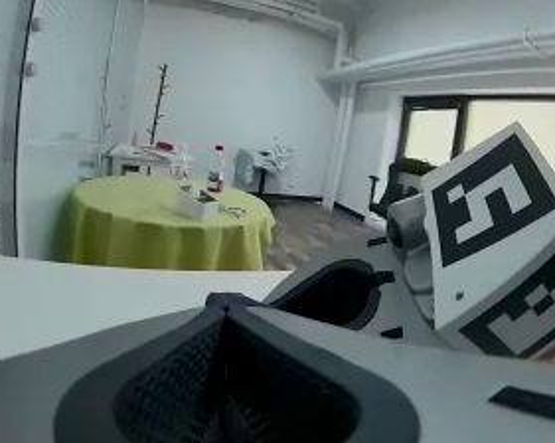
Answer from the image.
[request] Is the spot at pixel (380, 74) or is the spot at pixel (121, 155) the farther one from the camera? Format: JSON
[reply] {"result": "spot at pixel (380, 74)"}
[request] Of the spot at pixel (443, 50) and the spot at pixel (166, 44), which sits deeper in the scene? Format: JSON
[reply] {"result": "spot at pixel (166, 44)"}
[request] Give me the depth of the spot at pixel (313, 226). Report lengths in meters. Format: JSON
[reply] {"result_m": 3.56}
[request] Which is farther away in this picture, the spot at pixel (230, 18) or the spot at pixel (484, 101)? Format: JSON
[reply] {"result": "spot at pixel (230, 18)"}
[request] How long would a straight line from the spot at pixel (230, 18) to the spot at pixel (166, 44) be in meters? Format: JSON
[reply] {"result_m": 0.94}
[request] I want to know how far the spot at pixel (121, 155) is from the spot at pixel (380, 74). Report lengths in meters. Format: JSON
[reply] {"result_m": 3.15}
